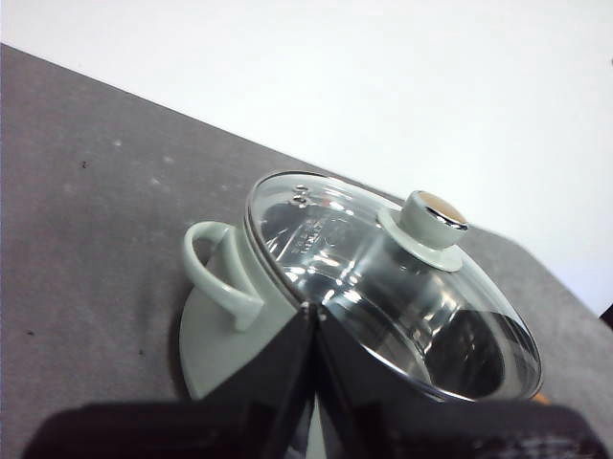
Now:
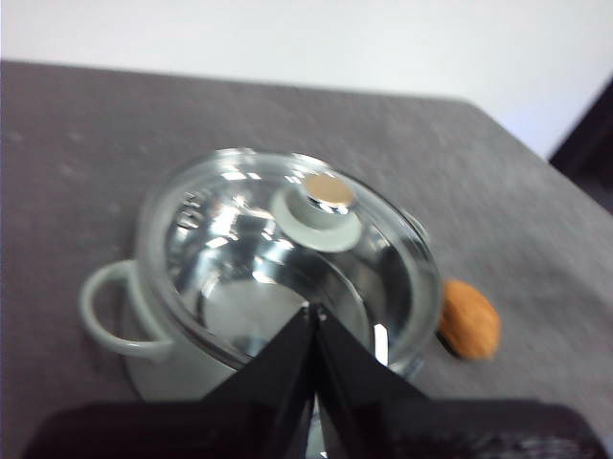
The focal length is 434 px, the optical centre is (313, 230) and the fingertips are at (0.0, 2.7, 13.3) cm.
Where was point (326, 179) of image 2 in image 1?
[438, 200]
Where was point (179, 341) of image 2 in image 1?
[274, 300]
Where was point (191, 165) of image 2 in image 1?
[297, 174]
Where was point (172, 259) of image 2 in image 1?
[269, 235]
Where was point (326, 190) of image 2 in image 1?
[441, 206]
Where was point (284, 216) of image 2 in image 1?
[390, 226]
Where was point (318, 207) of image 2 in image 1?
[433, 215]
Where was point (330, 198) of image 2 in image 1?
[445, 212]
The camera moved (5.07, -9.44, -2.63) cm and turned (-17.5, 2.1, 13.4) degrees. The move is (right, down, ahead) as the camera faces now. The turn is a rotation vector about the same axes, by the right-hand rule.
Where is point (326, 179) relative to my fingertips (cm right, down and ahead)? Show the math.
In image 1: (438, 200)
Lens distortion: small
With the camera's turn undone = (438, 200) rotated by (17.5, -2.1, -13.4) degrees = (403, 32)
Disparity in y = 32 − 179 = -147 px
Pixels from centre = 32 − 230 = -198 px
Depth = (focal length × move down − pixels from centre × move ahead) / disparity = (434 × (-9.44) − (-198) × (-2.63)) / (-147) = (-4096.96 − 520.74) / (-147) = -4617.7 / (-147) = 31.4 cm
Right of the camera = (x − centre x) × depth / focal length = (326 − 313) × 31.4 / 434 = 0.9 cm
Down from the camera = (y − centre y) × depth / focal length = (179 − 230) × 31.4 / 434 = -3.7 cm
Offset = (right, down, depth) − fingertips = (0.9, -3.7, 31.4) − (0.0, 2.7, 13.3) = (0.9, -6.4, 18.1) cm
Between the fingers? no
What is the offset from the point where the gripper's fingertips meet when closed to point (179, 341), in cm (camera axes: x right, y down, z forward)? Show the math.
In image 1: (274, 300)
Lens distortion: small
With the camera's turn undone = (274, 300) rotated by (17.5, -2.1, -13.4) degrees = (260, 177)
Disparity in y = 177 − 341 = -164 px
Pixels from centre = 177 − 230 = -53 px
Depth = (focal length × move down − pixels from centre × move ahead) / disparity = (434 × (-9.44) − (-53) × (-2.63)) / (-164) = (-4096.96 − 139.39) / (-164) = -4236.35 / (-164) = 25.8 cm
Right of the camera = (x − centre x) × depth / focal length = (179 − 313) × 25.8 / 434 = -8.0 cm
Down from the camera = (y − centre y) × depth / focal length = (341 − 230) × 25.8 / 434 = 6.6 cm
Offset = (right, down, depth) − fingertips = (-8.0, 6.6, 25.8) − (0.0, 2.7, 13.3) = (-8.0, 3.9, 12.5) cm
Between the fingers? no
